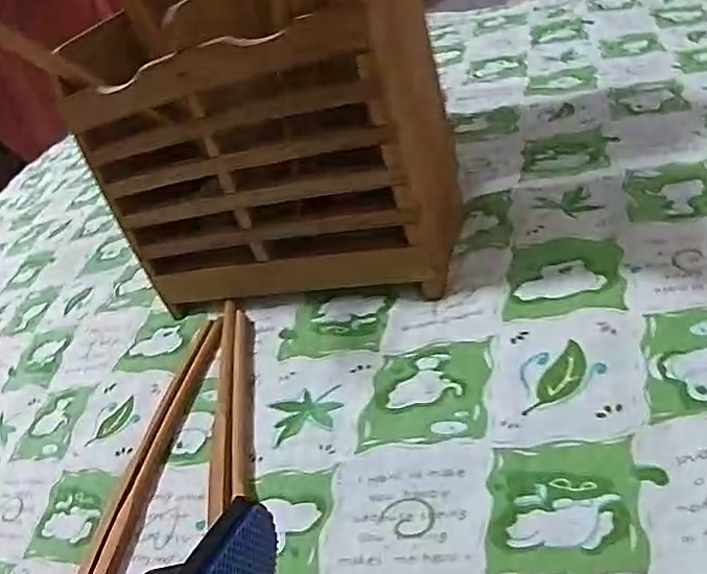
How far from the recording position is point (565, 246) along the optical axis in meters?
0.238

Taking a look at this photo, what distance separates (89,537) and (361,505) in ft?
0.370

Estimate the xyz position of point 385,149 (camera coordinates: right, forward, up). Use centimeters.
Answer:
(1.0, 21.6, 4.6)

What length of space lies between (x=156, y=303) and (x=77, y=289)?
0.279 ft

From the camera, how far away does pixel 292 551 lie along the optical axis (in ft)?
0.596

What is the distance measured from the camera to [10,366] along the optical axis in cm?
33.7

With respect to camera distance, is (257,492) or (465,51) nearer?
(257,492)

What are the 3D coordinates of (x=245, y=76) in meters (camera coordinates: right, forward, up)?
(-0.040, 0.213, 0.071)

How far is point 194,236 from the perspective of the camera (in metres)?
0.270

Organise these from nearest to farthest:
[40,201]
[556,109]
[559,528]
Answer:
[559,528] → [556,109] → [40,201]

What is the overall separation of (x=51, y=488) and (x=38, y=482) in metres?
0.012

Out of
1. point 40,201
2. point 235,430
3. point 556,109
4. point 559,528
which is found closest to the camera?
point 559,528

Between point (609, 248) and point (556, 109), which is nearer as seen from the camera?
point (609, 248)

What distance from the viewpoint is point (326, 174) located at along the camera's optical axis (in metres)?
0.232

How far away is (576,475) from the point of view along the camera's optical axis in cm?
16.3

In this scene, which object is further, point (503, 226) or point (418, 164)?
point (503, 226)

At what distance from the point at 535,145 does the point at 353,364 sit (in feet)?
0.501

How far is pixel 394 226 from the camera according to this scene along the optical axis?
245 millimetres

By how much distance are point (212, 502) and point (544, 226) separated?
16.6 centimetres

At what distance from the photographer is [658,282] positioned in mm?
205

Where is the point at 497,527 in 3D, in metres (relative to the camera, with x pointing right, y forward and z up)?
(0.036, 0.161, -0.065)

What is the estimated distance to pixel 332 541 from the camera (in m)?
0.179

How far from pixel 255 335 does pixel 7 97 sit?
178.0 centimetres
